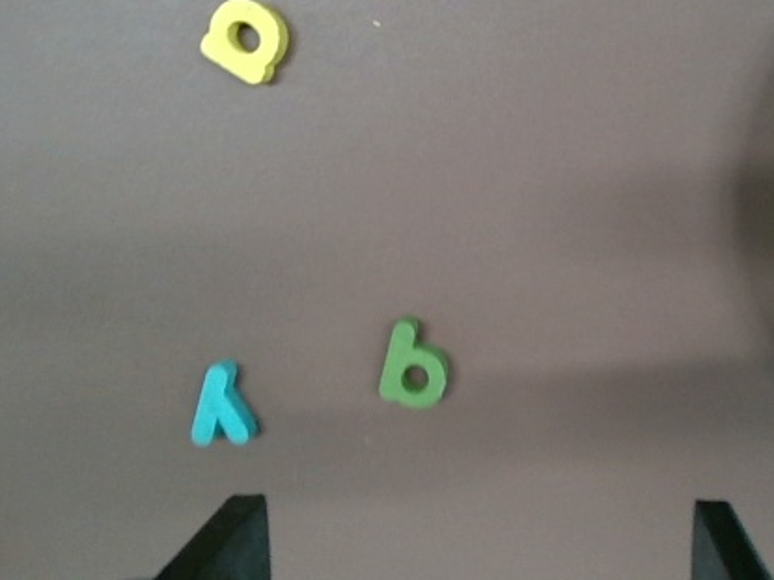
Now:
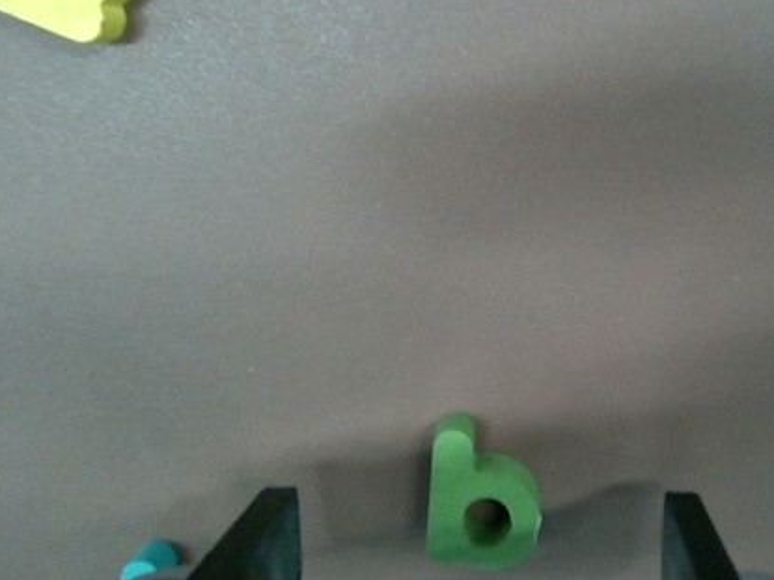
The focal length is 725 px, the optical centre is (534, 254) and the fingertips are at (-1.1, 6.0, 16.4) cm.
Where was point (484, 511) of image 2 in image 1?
[415, 372]
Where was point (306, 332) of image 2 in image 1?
[336, 256]
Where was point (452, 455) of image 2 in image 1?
[401, 337]
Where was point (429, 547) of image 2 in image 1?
[381, 391]
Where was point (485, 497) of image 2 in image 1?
[416, 364]
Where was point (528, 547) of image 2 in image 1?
[437, 396]
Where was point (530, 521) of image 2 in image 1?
[439, 382]
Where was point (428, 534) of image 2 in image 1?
[381, 383]
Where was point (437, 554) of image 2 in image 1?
[384, 396]
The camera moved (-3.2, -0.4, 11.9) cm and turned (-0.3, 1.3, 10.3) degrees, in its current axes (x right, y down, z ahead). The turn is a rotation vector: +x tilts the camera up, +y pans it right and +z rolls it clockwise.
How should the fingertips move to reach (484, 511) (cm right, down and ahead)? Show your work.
Same point in image 1: (415, 372)
Lens distortion: small
Corrected for the turn = (415, 372) rotated by (0.3, -1.3, -10.3) degrees = (421, 389)
Disparity in y = 389 - 511 = -122 px
Pixels from centre = 389 - 254 = 135 px
Depth = (focal length * move down - pixels from centre * move ahead) / disparity = (725 * (-0.4) - 135 * 11.9) / (-122) = (-290 - 1606.5) / (-122) = -1896.5 / (-122) = 15.5 cm
Right of the camera = (x - centre x) * depth / focal length = (484 - 534) * 15.5 / 725 = -1.1 cm
Down from the camera = (y - centre y) * depth / focal length = (511 - 254) * 15.5 / 725 = 5.5 cm
Offset = (right, down, depth) - fingertips = (-1.1, 5.5, 15.5) - (-1.1, 6.0, 16.4) = (0.0, -0.5, -0.9) cm
Between the fingers? yes
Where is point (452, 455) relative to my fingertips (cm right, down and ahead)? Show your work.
Same point in image 1: (401, 337)
Lens distortion: small
Corrected for the turn = (401, 337) rotated by (0.3, -1.3, -10.3) degrees = (401, 358)
Disparity in y = 358 - 455 = -97 px
Pixels from centre = 358 - 254 = 104 px
Depth = (focal length * move down - pixels from centre * move ahead) / disparity = (725 * (-0.4) - 104 * 11.9) / (-97) = (-290 - 1237.6) / (-97) = -1527.6 / (-97) = 15.7 cm
Right of the camera = (x - centre x) * depth / focal length = (452 - 534) * 15.7 / 725 = -1.8 cm
Down from the camera = (y - centre y) * depth / focal length = (455 - 254) * 15.7 / 725 = 4.4 cm
Offset = (right, down, depth) - fingertips = (-1.8, 4.4, 15.7) - (-1.1, 6.0, 16.4) = (-0.7, -1.6, -0.7) cm
Between the fingers? maybe
